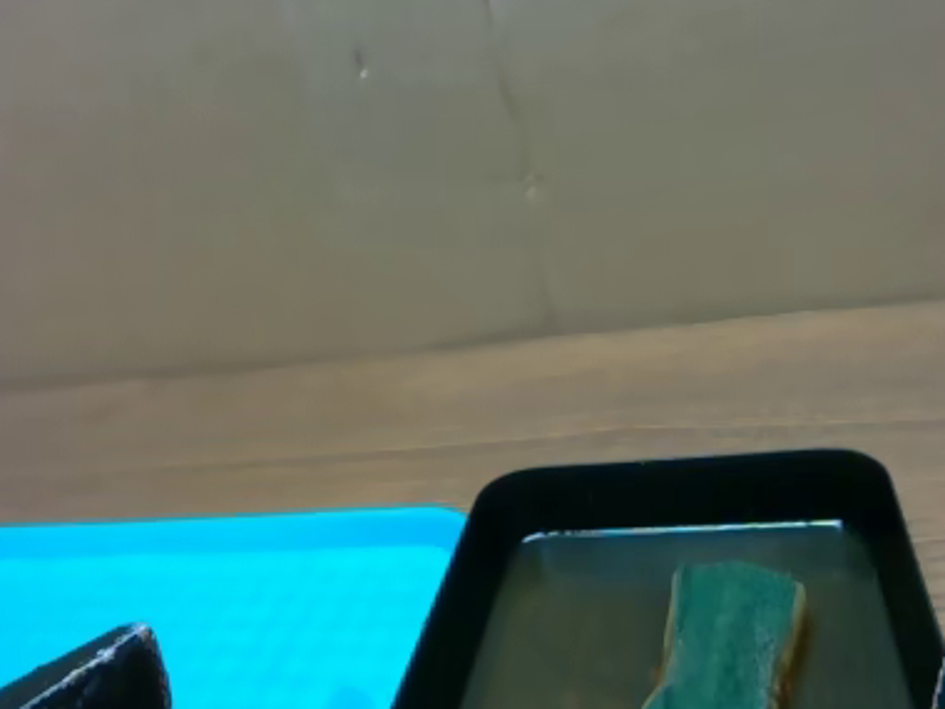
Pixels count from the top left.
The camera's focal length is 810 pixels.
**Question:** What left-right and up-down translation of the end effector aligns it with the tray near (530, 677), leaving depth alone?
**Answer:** left: 8 mm, then down: 176 mm

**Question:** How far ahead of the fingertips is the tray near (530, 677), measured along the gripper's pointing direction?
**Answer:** roughly 174 mm

